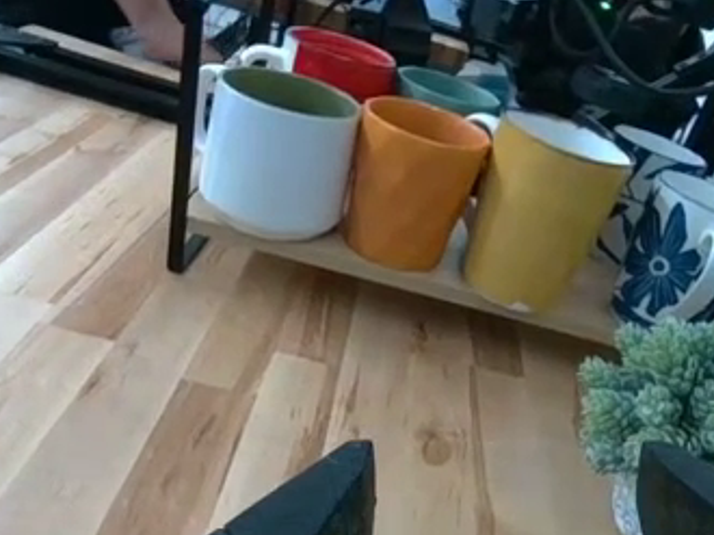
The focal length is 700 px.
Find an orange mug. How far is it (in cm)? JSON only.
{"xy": [420, 148], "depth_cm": 44.2}
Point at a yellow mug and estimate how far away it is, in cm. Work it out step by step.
Location: (557, 165)
Opposite edges: (546, 309), (549, 118)
Apparent size = sqrt((549 - 546)^2 + (309 - 118)^2) = 191 px
Physical size ≈ 13.4 cm
Distance = focal length * physical size / apparent size = 700 * 13.4 / 191 = 49.1 cm
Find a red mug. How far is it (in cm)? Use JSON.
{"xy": [321, 53], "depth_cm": 54.2}
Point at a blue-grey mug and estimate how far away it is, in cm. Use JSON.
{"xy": [699, 226], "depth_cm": 47.3}
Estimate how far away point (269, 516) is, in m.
0.078
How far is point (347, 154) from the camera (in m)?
0.466
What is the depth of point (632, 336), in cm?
38.6
